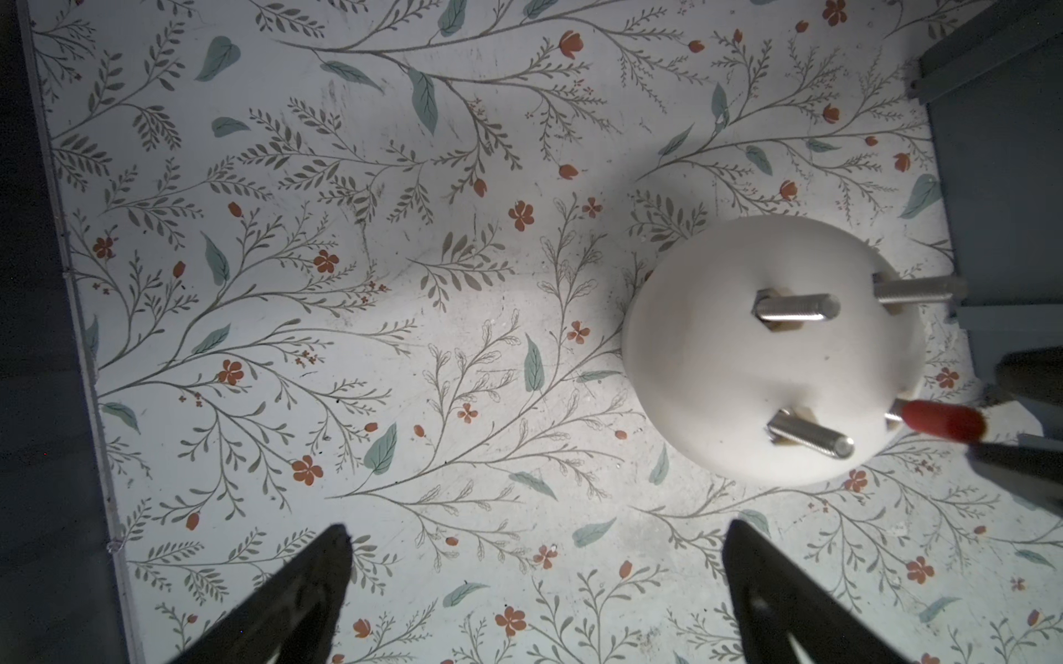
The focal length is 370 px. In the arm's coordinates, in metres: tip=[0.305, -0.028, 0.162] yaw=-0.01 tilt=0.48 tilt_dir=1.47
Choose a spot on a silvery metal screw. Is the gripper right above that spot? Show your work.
Silvery metal screw: pixel (832, 444)
Spot straight below the gripper: (521, 415)
Offset right in the picture ~ 0.091 m
Offset up in the picture ~ 0.018 m (as if seen from straight overhead; perspective puts the point's pixel below the landing spot)
Picture right, in the arm's axes = (cos(yaw), sin(yaw)) = (cos(-0.01), sin(-0.01)) = (1.000, -0.010)
Picture up, in the arm's axes = (-sin(yaw), cos(yaw)) = (0.010, 1.000)
Move = offset right * picture right + offset up * picture up = 0.091 * (1.000, -0.010) + 0.018 * (0.010, 1.000) = (0.091, 0.017) m
New position = tip + move = (0.305, -0.028) + (0.091, 0.017) = (0.396, -0.011) m
Distance to move = sqrt(0.091**2 + 0.017**2) = 0.093 m
Lined up (within 0.02 m)? 0.093 >= 0.02, so no
